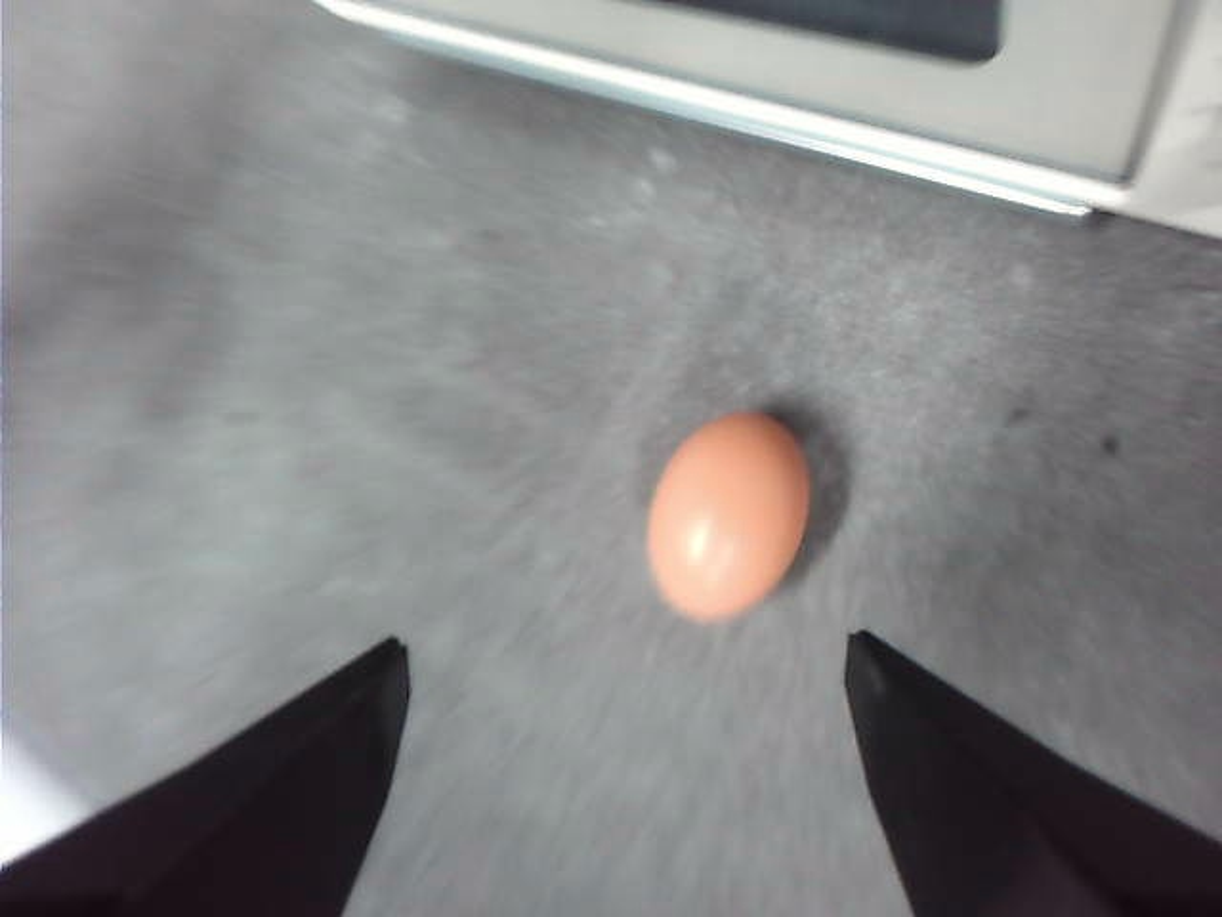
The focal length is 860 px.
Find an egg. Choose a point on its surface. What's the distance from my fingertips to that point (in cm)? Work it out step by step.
Where the fingertips would meet: at (633, 662), depth ~ 12.3 cm
Egg: at (726, 518), depth ~ 23.0 cm
Ahead = object depth - fingertip depth = 23.0 - 12.3 = 10.7 cm
Right of the fingertips ~ 2.6 cm
Down from the fingertips ~ -1.3 cm
Distance = sqrt(ahead**2 + right**2 + down**2) = sqrt(10.7**2 + 2.6**2 + (-1.3)**2) = 11.1 cm
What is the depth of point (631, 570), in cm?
27.4
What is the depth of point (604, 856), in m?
0.256
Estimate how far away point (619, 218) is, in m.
0.305
